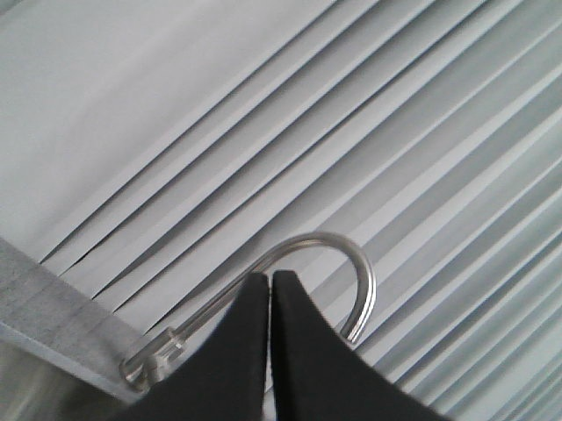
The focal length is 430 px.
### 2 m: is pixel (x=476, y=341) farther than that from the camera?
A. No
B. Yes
A

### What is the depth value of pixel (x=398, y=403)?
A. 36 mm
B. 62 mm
B

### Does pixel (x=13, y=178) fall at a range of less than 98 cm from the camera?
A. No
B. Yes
B

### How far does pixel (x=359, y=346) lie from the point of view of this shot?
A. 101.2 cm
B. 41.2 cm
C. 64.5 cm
A

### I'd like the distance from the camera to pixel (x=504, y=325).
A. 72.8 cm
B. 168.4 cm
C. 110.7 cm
C

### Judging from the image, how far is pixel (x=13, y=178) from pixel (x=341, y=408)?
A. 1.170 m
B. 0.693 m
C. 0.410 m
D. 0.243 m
B

